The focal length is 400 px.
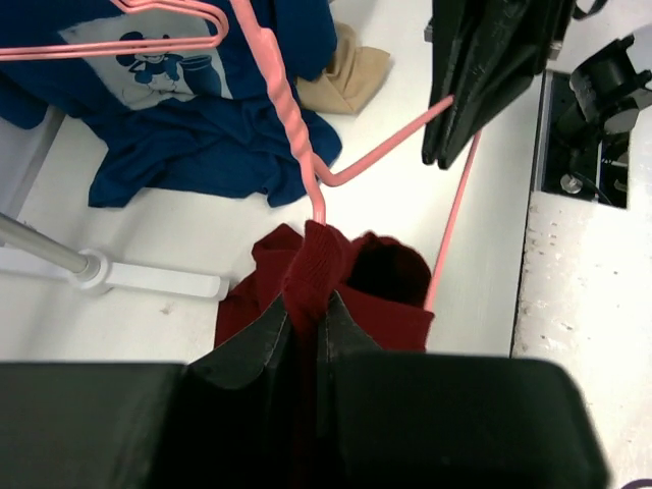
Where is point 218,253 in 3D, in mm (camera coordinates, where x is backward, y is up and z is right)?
(-541, -3, -141)

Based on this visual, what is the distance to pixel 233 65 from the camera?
0.552 metres

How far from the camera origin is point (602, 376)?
48.3 cm

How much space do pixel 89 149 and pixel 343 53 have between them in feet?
1.336

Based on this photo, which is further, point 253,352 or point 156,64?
point 156,64

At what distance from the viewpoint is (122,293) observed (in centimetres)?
53.0

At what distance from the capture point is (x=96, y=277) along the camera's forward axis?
507 millimetres

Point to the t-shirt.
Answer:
(379,297)

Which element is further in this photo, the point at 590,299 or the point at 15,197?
the point at 15,197

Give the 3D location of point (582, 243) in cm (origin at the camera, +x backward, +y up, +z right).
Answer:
(-52.8, 0.9, 34.8)

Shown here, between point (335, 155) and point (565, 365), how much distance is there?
40.4 cm

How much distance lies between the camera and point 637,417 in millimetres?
470

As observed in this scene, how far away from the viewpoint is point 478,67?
0.194m

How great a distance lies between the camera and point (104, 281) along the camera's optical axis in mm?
511

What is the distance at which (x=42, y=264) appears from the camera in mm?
523

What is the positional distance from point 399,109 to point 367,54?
0.097 metres

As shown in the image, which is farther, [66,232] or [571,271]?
[66,232]

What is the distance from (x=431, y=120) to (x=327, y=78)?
0.405 metres
